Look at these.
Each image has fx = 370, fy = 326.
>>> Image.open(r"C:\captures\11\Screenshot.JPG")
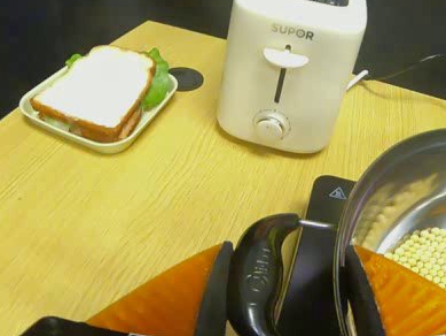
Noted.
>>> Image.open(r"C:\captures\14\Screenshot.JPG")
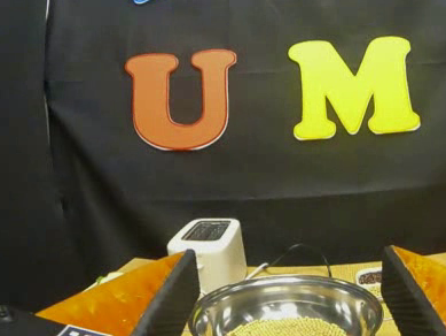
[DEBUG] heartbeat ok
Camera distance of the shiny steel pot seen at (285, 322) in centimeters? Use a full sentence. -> The distance between the lens and the shiny steel pot seen at (285, 322) is 53.0cm.
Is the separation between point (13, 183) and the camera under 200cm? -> yes
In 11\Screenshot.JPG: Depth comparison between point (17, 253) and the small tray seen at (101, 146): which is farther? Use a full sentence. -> From the camera's viewpoint, the farther of point (17, 253) and the small tray seen at (101, 146) is the small tray seen at (101, 146).
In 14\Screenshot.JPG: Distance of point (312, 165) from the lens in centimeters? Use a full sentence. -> Along the camera's viewing axis, point (312, 165) is 93.3cm out.
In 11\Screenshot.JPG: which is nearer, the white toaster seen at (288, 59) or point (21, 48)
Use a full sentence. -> Out of the white toaster seen at (288, 59) and point (21, 48), closest to the camera is the white toaster seen at (288, 59).
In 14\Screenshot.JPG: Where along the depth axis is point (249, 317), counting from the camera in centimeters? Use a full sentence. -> The camera sees point (249, 317) at a depth of 55.0cm.
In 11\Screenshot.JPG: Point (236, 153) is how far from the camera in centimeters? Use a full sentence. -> Point (236, 153) appears at a camera distance of 35.5cm.
